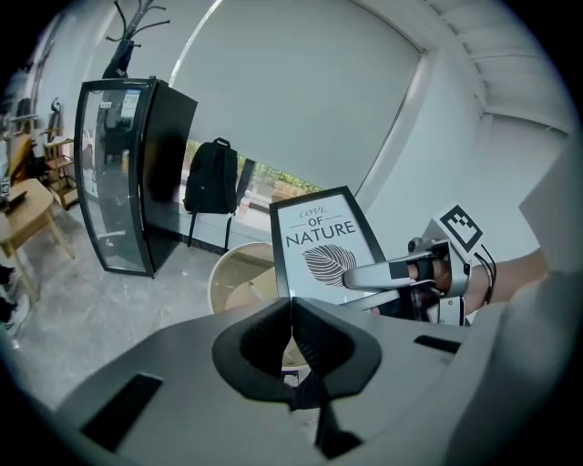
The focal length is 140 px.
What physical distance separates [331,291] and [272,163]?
3.488 ft

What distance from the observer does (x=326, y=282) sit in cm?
17.4

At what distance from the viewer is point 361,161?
40.79 inches

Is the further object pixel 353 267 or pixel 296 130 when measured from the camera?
pixel 296 130

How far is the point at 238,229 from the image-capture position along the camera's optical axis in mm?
1037

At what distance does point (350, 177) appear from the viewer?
1.107 metres

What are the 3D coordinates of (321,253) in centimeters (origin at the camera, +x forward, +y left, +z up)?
(19.1, -4.3, -2.9)

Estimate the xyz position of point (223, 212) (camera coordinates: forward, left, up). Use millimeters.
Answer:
(973, 501, 152)

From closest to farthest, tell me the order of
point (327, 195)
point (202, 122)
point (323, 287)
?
point (323, 287)
point (327, 195)
point (202, 122)

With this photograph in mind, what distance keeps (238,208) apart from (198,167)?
43.8 centimetres

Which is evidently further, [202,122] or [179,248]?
[179,248]

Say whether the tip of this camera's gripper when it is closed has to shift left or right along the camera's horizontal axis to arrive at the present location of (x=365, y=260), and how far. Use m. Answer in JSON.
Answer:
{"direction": "right", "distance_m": 0.095}

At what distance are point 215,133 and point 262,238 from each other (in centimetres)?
91.4

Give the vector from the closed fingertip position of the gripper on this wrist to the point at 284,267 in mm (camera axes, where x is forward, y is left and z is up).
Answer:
(79, 16, 6)

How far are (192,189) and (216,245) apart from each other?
50.7cm

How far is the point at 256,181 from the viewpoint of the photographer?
1.241m

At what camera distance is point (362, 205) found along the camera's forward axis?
3.577 ft

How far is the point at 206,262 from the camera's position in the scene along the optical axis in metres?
1.052

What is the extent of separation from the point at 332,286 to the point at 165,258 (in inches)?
50.21

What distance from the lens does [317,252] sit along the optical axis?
7.57 inches

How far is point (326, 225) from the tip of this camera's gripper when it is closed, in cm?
12.6

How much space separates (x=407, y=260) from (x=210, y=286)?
55.9 cm

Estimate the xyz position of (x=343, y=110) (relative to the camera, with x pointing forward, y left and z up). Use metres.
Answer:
(0.823, -0.410, 0.945)

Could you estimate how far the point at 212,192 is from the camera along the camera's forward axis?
88.3cm

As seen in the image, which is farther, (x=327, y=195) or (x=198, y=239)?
(x=198, y=239)

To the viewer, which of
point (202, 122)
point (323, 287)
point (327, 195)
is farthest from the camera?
point (202, 122)

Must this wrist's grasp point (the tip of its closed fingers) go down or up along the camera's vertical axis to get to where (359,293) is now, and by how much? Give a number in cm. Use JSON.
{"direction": "down", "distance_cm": 2.4}
